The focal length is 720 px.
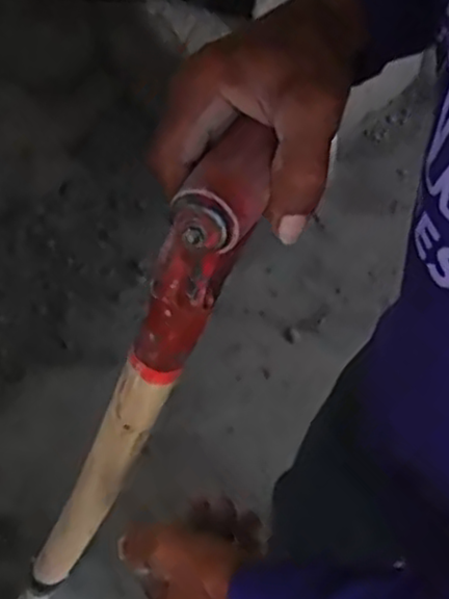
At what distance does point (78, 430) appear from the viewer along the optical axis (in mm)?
1499

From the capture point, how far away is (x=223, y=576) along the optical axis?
448 millimetres

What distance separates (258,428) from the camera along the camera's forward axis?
58.46 inches

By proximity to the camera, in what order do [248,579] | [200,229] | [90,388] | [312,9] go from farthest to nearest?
[90,388], [248,579], [312,9], [200,229]

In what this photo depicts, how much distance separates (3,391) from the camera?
5.033 feet

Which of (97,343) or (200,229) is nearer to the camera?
(200,229)

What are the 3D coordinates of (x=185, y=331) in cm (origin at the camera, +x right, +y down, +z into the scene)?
(-2.3, 1.7, 41.2)

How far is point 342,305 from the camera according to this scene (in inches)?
64.29

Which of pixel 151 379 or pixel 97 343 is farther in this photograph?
pixel 97 343

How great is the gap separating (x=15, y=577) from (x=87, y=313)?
590 mm

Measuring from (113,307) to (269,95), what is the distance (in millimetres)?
1420

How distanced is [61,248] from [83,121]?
1.287 ft

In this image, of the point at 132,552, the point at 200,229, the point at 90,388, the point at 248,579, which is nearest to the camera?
the point at 200,229

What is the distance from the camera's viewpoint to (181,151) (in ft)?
1.043

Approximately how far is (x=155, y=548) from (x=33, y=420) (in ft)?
3.604

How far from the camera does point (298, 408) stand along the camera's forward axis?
153.8 centimetres

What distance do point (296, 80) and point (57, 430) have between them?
4.209 feet

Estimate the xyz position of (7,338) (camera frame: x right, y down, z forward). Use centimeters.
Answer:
(-48.7, 8.6, 160.0)

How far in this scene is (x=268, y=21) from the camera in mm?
345

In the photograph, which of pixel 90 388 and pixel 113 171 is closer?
pixel 90 388

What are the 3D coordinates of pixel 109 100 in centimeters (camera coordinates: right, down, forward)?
(-32.0, -55.3, 192.2)

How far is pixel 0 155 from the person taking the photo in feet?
5.837

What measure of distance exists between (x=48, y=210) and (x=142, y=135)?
1.174 feet
